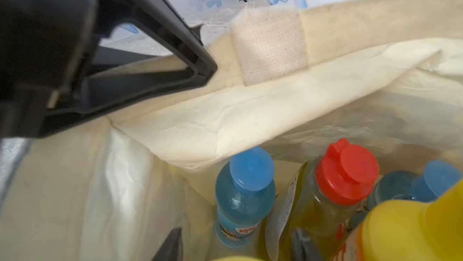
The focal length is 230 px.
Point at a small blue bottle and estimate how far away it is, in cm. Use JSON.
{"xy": [245, 180], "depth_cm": 16.9}
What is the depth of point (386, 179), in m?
0.208
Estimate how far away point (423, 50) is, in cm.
12.9
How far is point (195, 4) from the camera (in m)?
0.592
